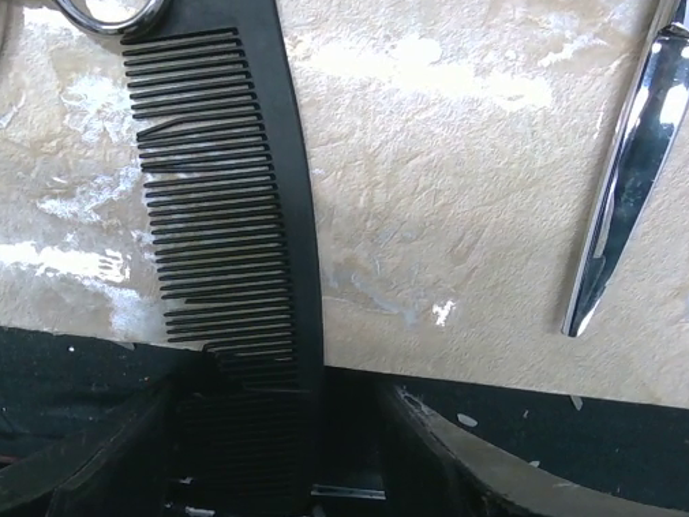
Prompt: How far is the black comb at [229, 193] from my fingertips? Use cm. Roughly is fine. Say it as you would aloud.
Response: Six centimetres

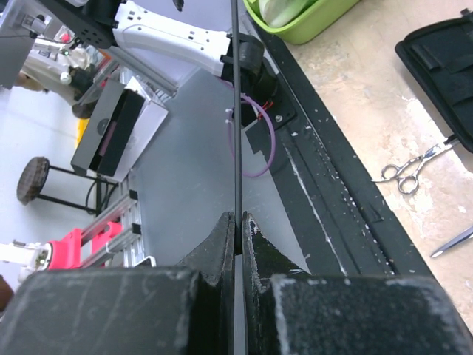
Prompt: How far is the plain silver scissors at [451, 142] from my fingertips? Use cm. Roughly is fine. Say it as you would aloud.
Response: Thirty-nine centimetres

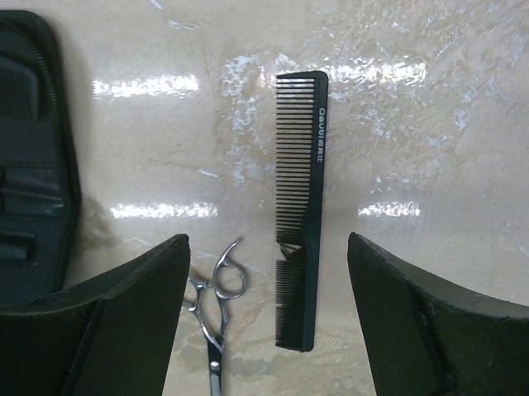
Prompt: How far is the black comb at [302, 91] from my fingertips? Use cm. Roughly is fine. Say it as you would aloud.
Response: Nine centimetres

